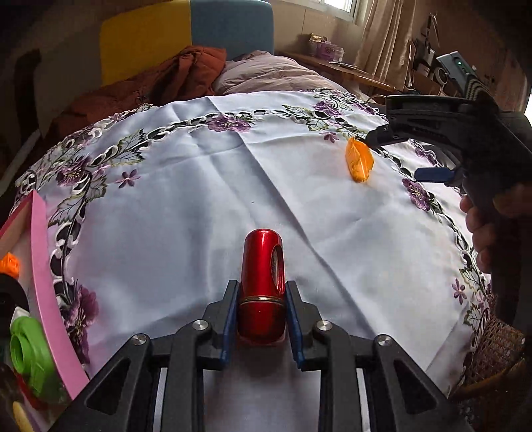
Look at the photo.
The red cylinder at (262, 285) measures 25 mm across.
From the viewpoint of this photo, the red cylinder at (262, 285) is 104 mm away.
